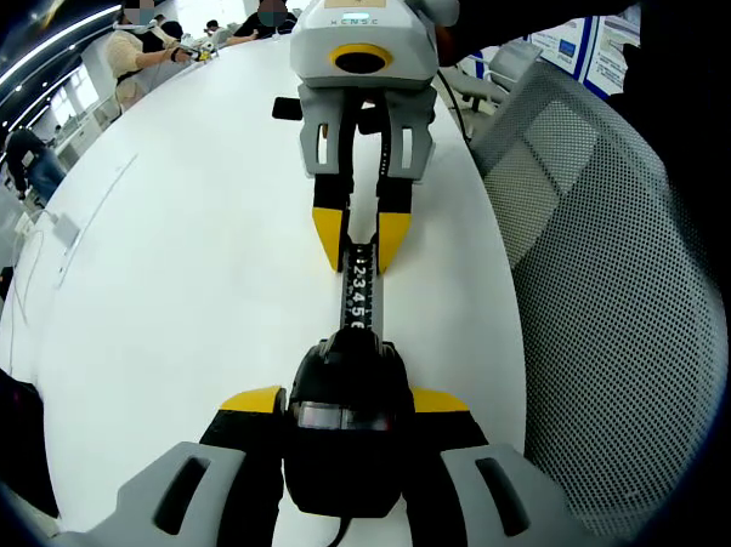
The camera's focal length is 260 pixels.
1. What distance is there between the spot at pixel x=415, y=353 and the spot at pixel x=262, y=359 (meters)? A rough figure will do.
Roughly 0.11 meters.
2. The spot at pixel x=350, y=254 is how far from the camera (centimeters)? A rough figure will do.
20 centimeters or so.
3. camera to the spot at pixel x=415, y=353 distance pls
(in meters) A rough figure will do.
Maybe 0.17 meters.
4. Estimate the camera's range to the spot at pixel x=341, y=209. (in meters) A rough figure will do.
Close to 0.17 meters.
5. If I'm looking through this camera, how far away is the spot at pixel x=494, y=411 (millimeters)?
Approximately 150 millimeters.
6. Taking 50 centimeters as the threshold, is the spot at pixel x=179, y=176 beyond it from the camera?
no
